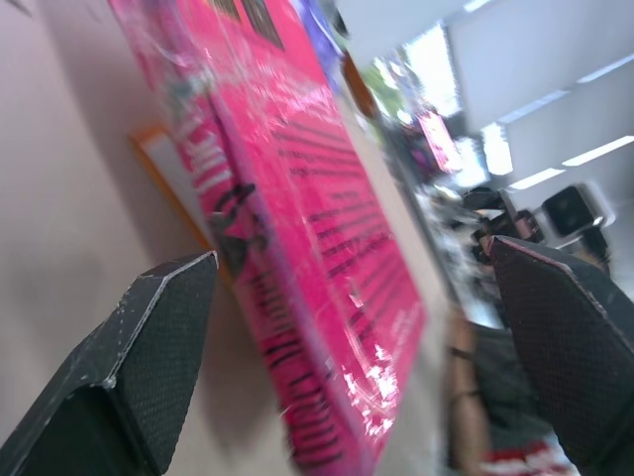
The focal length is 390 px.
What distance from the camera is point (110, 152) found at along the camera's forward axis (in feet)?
0.453

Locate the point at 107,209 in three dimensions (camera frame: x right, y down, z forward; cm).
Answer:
(-6.9, -1.0, 12.8)

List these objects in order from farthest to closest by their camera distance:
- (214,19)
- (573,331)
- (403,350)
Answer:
(403,350)
(214,19)
(573,331)

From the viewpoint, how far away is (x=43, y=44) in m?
0.132

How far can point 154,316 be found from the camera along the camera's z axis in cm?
6.7

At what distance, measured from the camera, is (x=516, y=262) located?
8.8 centimetres

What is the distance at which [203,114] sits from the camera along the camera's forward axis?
0.396ft

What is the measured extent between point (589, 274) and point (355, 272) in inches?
4.31

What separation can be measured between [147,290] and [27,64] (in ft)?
0.342

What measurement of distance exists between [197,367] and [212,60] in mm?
95

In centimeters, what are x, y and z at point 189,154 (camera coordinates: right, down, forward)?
(-4.1, -2.7, 12.5)

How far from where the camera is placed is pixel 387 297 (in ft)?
0.677

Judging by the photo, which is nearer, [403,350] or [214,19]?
[214,19]

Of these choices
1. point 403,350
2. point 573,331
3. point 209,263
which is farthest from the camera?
point 403,350

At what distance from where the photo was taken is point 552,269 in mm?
75

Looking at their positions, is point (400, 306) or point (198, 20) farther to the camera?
point (400, 306)

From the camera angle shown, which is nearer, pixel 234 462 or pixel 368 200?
pixel 234 462

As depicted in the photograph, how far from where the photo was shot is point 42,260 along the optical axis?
0.103 m

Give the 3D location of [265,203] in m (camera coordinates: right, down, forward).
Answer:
(-0.015, -0.011, 0.120)

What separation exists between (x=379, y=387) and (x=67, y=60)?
168 millimetres

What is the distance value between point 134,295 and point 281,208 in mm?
66

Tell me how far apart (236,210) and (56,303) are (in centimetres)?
5.4

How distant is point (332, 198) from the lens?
18.1 cm
